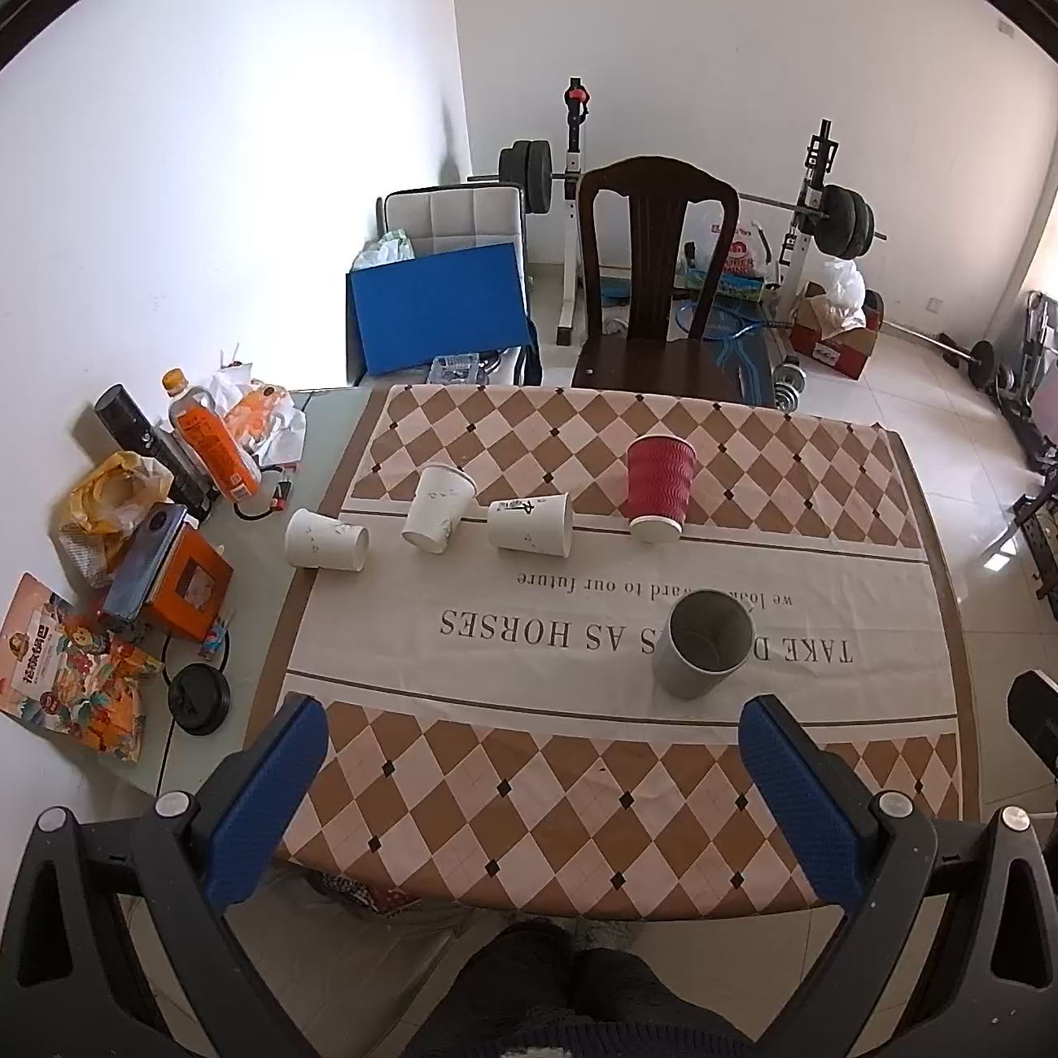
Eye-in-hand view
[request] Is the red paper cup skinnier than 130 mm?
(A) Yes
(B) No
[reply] A
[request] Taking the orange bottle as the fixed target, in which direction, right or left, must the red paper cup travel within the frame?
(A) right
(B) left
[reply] B
